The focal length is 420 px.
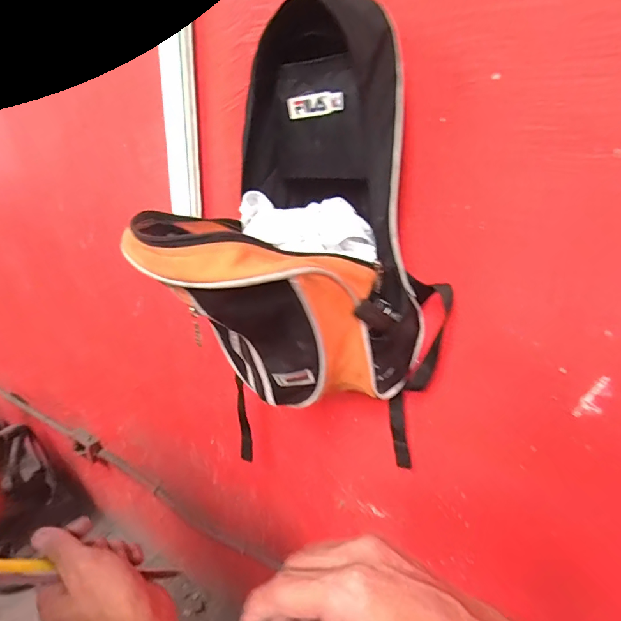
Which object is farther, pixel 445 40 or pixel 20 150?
pixel 20 150

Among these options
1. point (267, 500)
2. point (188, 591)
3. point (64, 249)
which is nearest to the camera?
point (267, 500)

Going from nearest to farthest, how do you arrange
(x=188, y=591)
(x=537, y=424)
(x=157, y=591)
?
(x=157, y=591)
(x=537, y=424)
(x=188, y=591)

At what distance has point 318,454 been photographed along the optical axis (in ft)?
2.78

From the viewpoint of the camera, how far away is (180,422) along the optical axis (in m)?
1.12

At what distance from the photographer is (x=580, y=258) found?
46.3 centimetres

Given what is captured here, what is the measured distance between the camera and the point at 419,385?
1.854ft

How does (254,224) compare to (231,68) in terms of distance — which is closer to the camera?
(254,224)

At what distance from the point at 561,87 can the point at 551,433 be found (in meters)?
0.41

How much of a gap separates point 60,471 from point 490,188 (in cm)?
208.7

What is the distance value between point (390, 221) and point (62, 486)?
198.6cm

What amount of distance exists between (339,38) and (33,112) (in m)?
0.91

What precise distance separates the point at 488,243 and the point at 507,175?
80mm

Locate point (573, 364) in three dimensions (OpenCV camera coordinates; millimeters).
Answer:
(313, 63, 507)

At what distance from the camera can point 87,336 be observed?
1.25 metres

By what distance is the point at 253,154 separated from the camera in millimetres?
533

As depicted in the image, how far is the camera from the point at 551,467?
57.7 cm

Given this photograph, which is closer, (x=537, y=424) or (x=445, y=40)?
(x=445, y=40)

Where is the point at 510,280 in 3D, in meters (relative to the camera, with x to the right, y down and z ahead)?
(0.243, -0.037, 0.512)

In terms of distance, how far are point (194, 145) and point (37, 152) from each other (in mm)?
606

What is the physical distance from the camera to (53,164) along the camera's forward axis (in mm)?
1012

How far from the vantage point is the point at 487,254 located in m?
0.51

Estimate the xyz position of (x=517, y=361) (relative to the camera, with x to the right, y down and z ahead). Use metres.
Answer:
(0.266, 0.065, 0.546)
